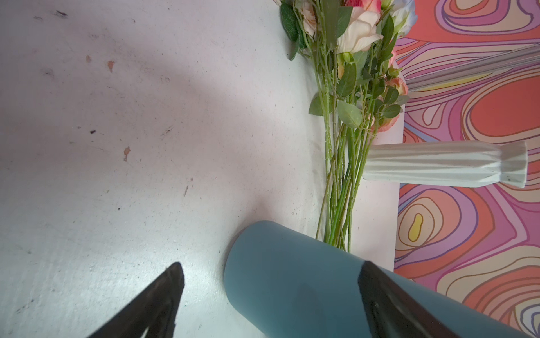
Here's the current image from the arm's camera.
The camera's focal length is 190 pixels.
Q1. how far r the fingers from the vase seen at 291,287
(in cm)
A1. Around 7 cm to the vase seen at 291,287.

